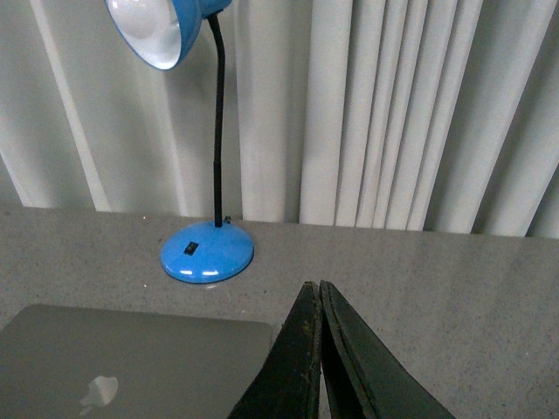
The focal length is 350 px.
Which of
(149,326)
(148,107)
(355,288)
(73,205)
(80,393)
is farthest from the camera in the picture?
(73,205)

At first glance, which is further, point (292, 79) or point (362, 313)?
point (292, 79)

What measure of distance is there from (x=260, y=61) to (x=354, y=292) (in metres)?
0.338

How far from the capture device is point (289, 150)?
0.573m

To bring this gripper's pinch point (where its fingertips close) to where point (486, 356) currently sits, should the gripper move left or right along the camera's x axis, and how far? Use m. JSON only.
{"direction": "right", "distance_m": 0.223}

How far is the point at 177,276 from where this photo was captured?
1.581 feet

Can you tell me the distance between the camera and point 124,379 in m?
0.347

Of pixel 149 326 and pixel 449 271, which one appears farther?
pixel 449 271

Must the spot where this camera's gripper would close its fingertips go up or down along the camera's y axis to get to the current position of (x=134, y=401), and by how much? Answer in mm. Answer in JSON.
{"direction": "down", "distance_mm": 156}

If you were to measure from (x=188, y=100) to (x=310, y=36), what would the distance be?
0.204 m

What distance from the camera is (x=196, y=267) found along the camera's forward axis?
0.481 metres

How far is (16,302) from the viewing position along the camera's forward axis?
1.460 ft

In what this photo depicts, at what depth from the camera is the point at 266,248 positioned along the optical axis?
1.810 feet

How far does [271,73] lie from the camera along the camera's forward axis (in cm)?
48.3

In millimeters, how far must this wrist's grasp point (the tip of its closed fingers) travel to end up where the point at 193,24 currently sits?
331

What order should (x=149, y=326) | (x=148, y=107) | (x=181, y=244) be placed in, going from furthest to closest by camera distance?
(x=148, y=107) → (x=181, y=244) → (x=149, y=326)

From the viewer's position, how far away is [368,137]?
0.517 m

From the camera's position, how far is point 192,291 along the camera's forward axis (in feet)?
1.532

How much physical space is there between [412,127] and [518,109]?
17.3 cm

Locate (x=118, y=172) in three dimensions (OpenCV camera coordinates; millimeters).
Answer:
(-290, -74, 620)

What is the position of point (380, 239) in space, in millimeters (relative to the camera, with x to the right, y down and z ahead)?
(166, 43, 576)

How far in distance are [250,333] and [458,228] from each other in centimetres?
41.1

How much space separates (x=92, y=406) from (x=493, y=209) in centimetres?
63.3

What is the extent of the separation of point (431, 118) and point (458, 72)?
66mm

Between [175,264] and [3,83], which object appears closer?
[175,264]

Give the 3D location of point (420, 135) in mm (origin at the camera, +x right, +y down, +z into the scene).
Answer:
(204, -113, 502)

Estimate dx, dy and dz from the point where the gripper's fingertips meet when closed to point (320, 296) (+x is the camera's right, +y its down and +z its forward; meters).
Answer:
(0.003, -0.001, -0.009)
